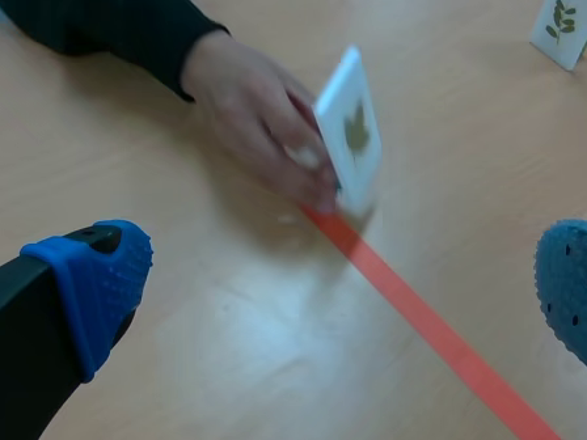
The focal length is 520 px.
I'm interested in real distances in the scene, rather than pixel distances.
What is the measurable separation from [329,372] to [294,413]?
0.032 meters

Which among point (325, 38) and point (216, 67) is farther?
point (325, 38)

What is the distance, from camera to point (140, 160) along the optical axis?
409 mm

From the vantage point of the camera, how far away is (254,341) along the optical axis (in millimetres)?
319

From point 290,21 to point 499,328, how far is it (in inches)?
14.36

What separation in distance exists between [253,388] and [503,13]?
0.470m

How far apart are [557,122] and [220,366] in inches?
13.74

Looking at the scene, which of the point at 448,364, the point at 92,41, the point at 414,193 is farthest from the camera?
the point at 92,41

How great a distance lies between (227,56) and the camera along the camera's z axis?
38.0 centimetres

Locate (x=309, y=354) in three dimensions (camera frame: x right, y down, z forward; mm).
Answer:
(10, 82, 314)

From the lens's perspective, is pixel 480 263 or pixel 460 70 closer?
pixel 480 263

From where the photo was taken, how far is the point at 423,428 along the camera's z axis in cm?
28.8

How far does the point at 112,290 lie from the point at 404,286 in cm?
26.8

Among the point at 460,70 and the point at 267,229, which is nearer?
the point at 267,229

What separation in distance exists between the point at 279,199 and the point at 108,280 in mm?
290

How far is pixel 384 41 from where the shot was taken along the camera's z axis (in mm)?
510

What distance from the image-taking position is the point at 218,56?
1.254 ft

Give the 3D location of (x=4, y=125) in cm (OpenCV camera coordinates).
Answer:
(-24.2, -8.0, 43.2)

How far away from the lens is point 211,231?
36.9 cm

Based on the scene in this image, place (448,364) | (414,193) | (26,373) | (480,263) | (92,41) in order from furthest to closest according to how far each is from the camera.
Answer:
(92,41)
(414,193)
(480,263)
(448,364)
(26,373)

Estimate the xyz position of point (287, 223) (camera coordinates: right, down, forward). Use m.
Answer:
(-0.004, 0.002, 0.373)

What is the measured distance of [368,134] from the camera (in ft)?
1.175

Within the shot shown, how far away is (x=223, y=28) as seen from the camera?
0.411 meters
